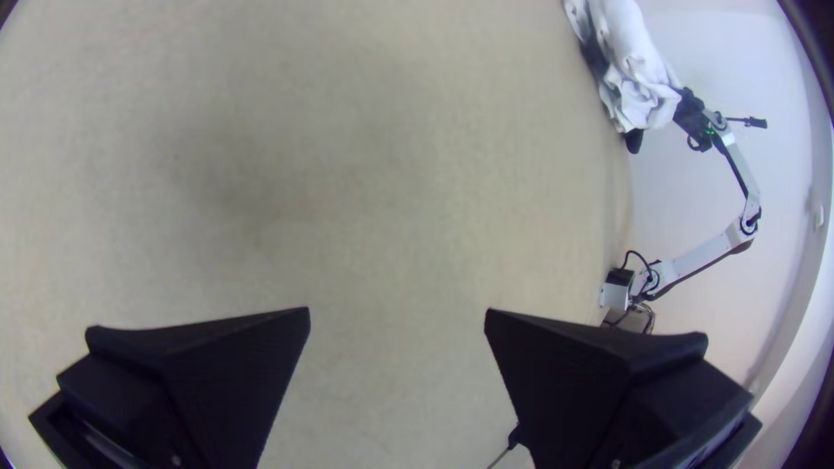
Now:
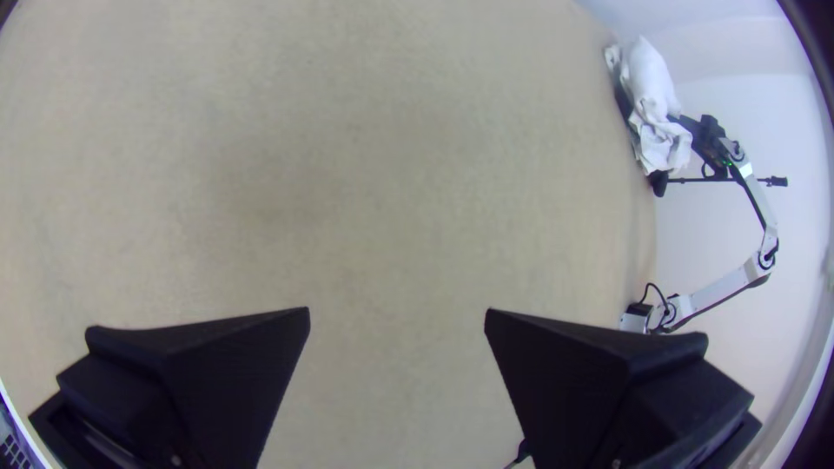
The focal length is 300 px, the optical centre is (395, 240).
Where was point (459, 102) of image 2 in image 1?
[385, 132]
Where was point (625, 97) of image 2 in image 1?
[599, 52]
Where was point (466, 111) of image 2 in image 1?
[397, 142]
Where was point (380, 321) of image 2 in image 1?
[341, 401]
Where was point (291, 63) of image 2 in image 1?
[158, 165]
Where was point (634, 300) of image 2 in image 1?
[614, 267]
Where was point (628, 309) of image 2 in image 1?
[608, 278]
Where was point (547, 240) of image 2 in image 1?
[513, 254]
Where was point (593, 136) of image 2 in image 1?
[560, 109]
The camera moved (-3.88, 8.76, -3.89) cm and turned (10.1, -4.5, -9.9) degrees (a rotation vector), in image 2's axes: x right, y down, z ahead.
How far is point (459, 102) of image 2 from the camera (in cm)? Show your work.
In image 1: (385, 132)
Lens distortion: too large to triangulate
Depth by eye ≈ 24.7 cm
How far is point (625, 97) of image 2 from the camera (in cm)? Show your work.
In image 1: (599, 52)
Lens distortion: too large to triangulate
Depth by eye ≈ 41.5 cm
